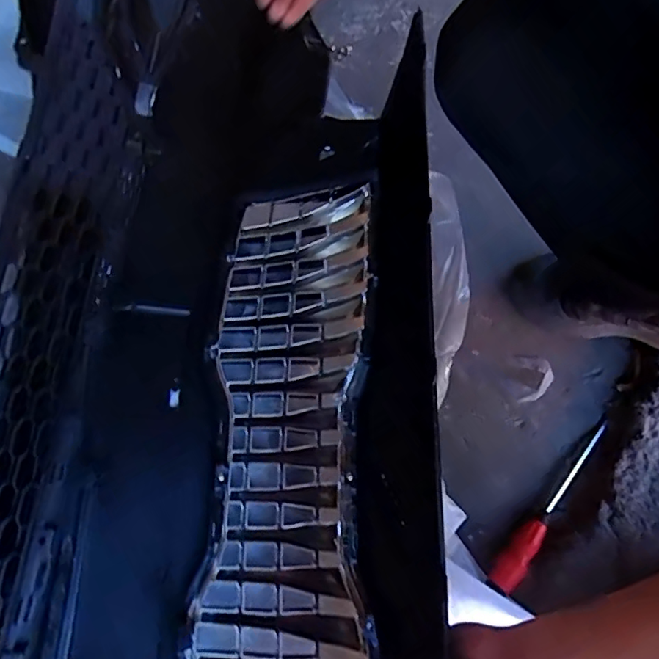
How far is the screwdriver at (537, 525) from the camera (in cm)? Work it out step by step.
Edge pixels: (603, 418), (505, 596)
True span parallel to the image plane: about 23.6 cm
Span in the image = sqrt((603 - 505)^2 + (596 - 418)^2) = 203 px
Focal length: about 520 px
Depth = focal length * true span / span in the image = 520 * 23.6 / 203 = 60.5 cm
